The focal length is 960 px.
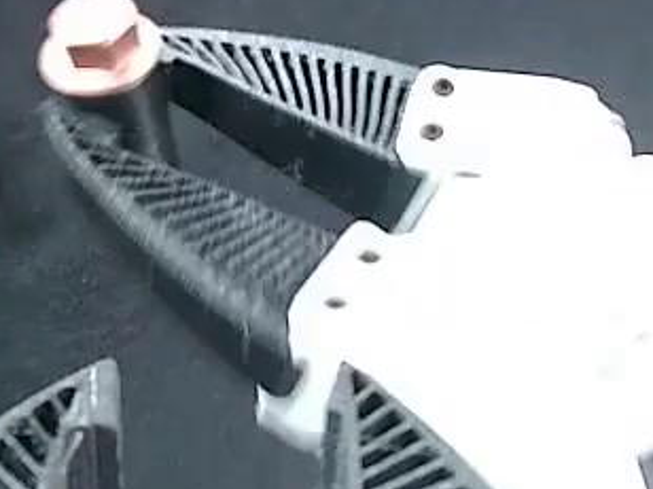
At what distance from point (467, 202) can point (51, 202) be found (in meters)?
0.198

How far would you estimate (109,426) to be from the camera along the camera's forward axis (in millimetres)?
118

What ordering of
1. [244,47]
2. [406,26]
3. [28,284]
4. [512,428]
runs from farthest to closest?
[406,26] → [28,284] → [244,47] → [512,428]

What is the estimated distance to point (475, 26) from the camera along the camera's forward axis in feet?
1.362

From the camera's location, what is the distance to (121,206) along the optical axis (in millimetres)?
174

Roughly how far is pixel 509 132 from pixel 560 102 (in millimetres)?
13

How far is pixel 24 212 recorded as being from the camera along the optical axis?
32.8 centimetres

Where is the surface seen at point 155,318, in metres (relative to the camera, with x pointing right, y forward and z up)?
(-0.058, 0.325, -0.025)

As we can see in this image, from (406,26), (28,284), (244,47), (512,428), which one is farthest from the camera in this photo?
(406,26)

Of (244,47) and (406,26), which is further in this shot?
(406,26)

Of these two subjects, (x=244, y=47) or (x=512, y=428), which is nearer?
(x=512, y=428)

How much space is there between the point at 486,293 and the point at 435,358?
1.6 cm

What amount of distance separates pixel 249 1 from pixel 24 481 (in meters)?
0.315

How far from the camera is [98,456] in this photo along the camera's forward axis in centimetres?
11.9

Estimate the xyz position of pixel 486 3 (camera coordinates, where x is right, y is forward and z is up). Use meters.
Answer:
(0.066, 0.422, 0.102)

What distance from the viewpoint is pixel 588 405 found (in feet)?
0.481

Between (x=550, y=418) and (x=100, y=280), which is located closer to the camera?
(x=550, y=418)

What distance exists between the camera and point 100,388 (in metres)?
0.123

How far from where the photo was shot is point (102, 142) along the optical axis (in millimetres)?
187

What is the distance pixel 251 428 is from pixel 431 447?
0.696 feet

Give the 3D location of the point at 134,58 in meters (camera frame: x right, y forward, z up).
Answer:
(-0.038, 0.190, 0.037)

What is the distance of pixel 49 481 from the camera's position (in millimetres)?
104

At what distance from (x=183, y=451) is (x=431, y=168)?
0.162 metres
